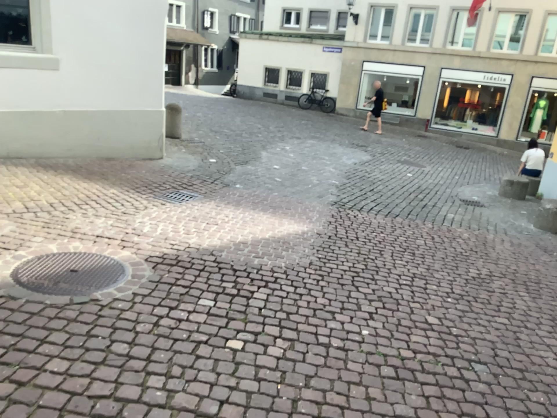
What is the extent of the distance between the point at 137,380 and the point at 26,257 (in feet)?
5.54

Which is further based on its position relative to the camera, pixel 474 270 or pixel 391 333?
pixel 474 270

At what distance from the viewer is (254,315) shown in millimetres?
2881

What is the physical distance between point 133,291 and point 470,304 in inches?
97.9

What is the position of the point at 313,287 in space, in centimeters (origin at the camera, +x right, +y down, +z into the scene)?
(30, 59, 346)

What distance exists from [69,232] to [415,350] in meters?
2.86

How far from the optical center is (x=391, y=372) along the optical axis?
2.45 metres

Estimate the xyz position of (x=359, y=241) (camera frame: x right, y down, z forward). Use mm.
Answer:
(882, 336, 4781)

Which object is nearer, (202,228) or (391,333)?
(391,333)

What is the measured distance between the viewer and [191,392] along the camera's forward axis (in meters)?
2.07

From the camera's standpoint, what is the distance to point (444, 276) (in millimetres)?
4102

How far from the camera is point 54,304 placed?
8.81ft

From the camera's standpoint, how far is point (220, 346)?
8.16 feet

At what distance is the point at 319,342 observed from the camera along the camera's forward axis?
8.77 feet

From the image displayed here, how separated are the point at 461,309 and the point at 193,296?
197 cm

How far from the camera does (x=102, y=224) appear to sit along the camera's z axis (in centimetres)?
418

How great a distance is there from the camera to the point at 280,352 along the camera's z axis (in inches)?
98.5

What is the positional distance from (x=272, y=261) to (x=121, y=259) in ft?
3.94

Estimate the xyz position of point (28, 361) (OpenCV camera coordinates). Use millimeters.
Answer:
(-1139, 705, 2137)

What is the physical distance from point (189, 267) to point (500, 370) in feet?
7.09
